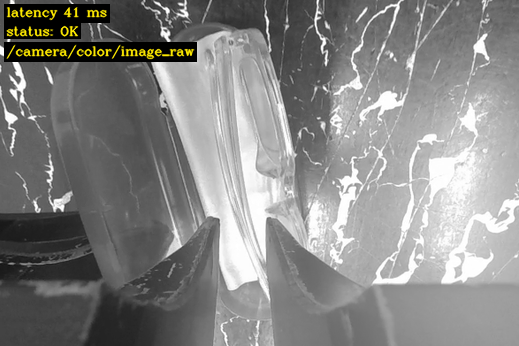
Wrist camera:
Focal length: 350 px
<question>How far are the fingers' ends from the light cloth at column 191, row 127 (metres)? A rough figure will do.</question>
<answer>~0.06 meters</answer>
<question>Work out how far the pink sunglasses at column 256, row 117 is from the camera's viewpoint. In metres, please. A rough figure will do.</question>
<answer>~0.16 meters</answer>
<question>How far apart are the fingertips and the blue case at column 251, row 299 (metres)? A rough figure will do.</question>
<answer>~0.08 meters</answer>
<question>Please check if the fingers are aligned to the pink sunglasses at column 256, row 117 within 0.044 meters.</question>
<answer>yep</answer>
